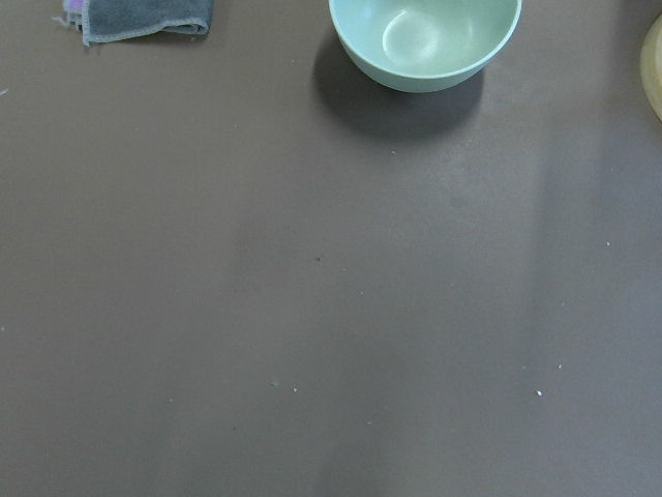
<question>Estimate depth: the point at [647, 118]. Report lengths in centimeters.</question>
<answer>36.4</answer>
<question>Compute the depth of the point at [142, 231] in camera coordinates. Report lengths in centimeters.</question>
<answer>36.5</answer>
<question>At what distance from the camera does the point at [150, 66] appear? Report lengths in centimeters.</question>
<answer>39.7</answer>
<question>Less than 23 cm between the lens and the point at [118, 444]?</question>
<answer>Nope</answer>
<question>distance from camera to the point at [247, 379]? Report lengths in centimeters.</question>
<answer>33.7</answer>
